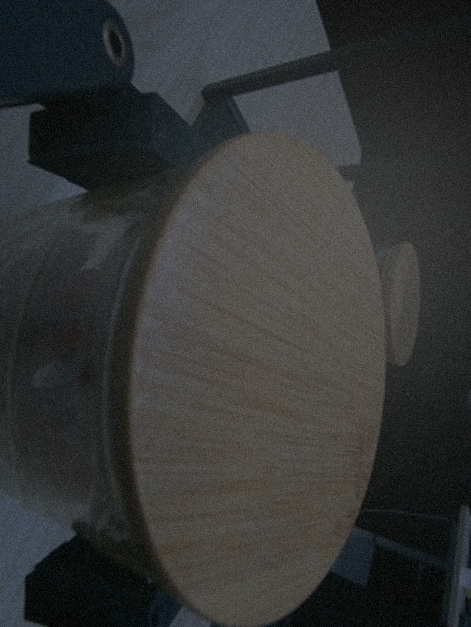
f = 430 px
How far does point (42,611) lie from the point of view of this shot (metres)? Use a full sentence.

In camera coordinates, point (42,611) has a depth of 0.070 m.

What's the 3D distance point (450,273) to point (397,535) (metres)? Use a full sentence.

As the crow flies, point (450,273) to point (397,535) is 1.100 m.

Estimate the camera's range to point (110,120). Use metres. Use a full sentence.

Looking through the camera, point (110,120) is about 0.066 m away.

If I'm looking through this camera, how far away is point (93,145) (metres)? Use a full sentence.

The distance from the camera to point (93,145) comes out to 0.066 m.

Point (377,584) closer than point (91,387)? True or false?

False

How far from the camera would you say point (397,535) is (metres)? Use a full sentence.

The range from the camera to point (397,535) is 1.765 m.

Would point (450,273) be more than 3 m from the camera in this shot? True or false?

False

